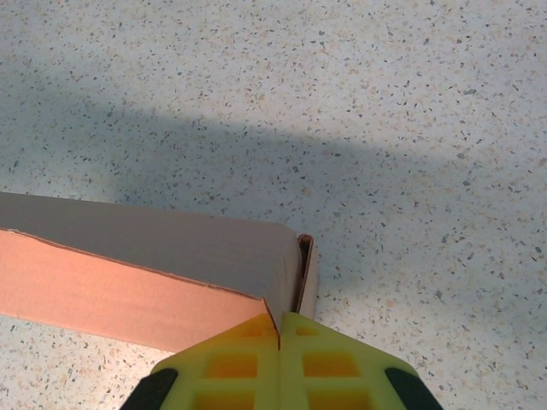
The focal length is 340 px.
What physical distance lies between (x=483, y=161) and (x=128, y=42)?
27.8 centimetres

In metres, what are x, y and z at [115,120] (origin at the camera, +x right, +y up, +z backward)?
(-0.122, 0.067, -0.255)

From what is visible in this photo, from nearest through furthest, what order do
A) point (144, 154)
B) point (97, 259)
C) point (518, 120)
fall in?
point (97, 259) → point (518, 120) → point (144, 154)

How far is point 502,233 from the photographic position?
187mm

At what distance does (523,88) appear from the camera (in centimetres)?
20.5

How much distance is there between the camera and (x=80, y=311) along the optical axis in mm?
107

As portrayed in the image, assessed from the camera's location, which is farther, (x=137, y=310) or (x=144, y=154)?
(x=144, y=154)

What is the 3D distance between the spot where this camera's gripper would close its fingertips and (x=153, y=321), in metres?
0.04

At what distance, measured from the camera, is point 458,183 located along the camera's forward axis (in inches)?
7.79

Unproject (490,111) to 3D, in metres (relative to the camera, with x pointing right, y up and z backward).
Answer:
(0.133, 0.060, -0.205)

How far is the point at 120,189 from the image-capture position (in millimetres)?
239

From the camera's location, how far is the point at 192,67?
254 millimetres

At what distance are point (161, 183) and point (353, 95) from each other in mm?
145

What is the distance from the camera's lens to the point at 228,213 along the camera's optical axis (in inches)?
8.65

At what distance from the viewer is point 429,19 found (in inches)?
8.99

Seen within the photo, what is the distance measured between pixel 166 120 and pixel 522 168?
0.23 metres

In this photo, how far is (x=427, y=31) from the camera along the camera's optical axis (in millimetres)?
226

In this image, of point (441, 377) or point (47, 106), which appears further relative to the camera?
point (47, 106)

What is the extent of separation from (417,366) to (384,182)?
10.5 centimetres

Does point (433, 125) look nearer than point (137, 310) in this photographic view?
No

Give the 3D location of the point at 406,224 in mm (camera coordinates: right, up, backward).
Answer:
(78, -9, -197)

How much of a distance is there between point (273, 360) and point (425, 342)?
146 millimetres

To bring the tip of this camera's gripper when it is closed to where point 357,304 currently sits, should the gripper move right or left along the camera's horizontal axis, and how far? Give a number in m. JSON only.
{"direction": "right", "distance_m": 0.046}

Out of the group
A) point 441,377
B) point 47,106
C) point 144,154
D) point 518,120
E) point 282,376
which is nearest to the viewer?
point 282,376

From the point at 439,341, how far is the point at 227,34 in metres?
0.25

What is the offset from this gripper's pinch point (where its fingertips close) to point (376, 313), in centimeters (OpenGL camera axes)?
(5.6, -2.5, -9.5)

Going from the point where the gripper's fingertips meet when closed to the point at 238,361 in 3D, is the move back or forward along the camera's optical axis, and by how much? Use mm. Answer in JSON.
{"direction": "back", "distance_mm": 21}
